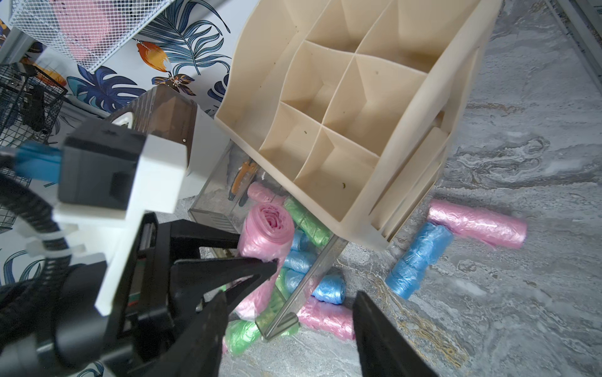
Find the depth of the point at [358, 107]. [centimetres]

18.4

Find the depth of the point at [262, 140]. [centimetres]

24.0

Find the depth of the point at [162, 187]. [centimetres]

11.3

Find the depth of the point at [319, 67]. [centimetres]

19.7

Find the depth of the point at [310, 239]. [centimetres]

40.9

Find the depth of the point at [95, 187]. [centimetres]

10.9

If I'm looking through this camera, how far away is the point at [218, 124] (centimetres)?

25.3

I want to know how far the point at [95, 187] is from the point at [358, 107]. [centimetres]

18.8

